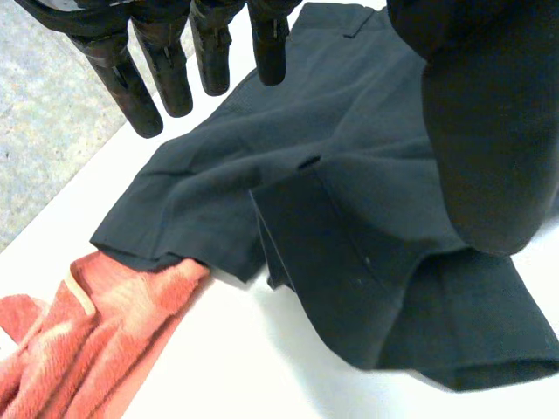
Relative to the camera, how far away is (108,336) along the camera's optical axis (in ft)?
0.877

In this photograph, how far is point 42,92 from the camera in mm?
582

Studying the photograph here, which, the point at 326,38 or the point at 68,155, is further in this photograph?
the point at 68,155

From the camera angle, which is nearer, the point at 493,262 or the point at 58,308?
the point at 493,262

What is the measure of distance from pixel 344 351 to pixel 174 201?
0.203 m

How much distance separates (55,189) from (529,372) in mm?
721

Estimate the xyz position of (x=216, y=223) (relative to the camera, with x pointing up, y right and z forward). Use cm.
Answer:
(-0.9, -5.5, 29.3)

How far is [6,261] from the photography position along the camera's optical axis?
0.552 meters

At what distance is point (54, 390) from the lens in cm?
24.2

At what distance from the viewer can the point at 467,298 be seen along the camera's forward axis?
0.667 ft

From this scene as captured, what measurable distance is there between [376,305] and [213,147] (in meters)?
0.223

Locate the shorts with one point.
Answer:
[349,175]

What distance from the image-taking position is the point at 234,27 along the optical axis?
69.1cm

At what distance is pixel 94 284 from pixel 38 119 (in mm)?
435

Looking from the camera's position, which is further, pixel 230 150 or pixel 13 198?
pixel 13 198

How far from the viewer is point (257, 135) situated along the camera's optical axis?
34.0 cm

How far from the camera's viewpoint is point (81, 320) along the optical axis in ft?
0.899

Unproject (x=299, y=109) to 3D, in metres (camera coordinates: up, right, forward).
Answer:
(0.103, 0.019, 0.341)
